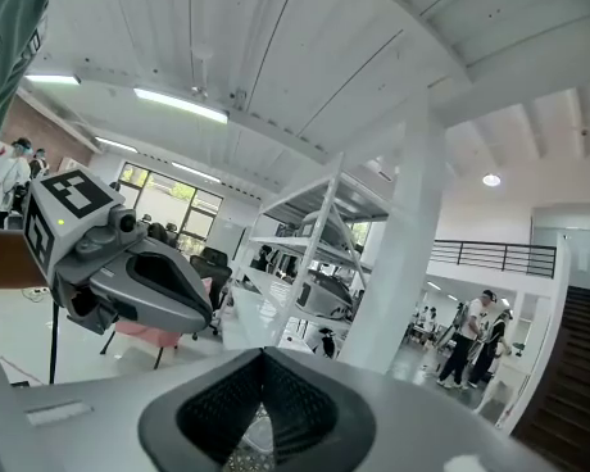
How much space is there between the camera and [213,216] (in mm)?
4878

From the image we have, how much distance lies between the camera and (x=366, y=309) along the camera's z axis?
1.131m

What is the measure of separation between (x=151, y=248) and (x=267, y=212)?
2.594 m

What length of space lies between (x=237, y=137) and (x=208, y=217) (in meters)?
2.521

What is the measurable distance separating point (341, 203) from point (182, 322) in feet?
5.233

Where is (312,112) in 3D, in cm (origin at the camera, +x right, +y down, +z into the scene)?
(22.8, -142.9, 210.7)

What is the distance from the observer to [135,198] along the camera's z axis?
440.6cm

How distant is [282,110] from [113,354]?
10.481 feet

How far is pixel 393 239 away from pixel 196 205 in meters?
4.841

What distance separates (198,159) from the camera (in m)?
4.087

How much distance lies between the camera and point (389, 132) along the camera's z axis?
163.8 cm

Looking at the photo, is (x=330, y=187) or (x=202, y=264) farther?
(x=202, y=264)

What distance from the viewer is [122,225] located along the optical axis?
0.148 metres

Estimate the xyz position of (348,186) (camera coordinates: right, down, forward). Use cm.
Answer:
(35.1, -32.5, 127.8)

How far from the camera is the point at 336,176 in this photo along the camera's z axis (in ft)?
3.830

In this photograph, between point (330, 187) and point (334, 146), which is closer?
point (330, 187)

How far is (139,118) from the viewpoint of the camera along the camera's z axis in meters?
2.711

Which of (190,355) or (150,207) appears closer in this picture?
(190,355)

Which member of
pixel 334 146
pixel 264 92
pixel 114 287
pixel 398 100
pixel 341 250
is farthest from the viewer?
pixel 334 146

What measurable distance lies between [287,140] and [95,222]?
9.187 ft

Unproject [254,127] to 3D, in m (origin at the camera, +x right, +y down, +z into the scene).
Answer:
(-0.502, -1.458, 2.425)

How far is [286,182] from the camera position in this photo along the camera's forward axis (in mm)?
4431

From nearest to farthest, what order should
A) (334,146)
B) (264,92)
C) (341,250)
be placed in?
(341,250)
(264,92)
(334,146)
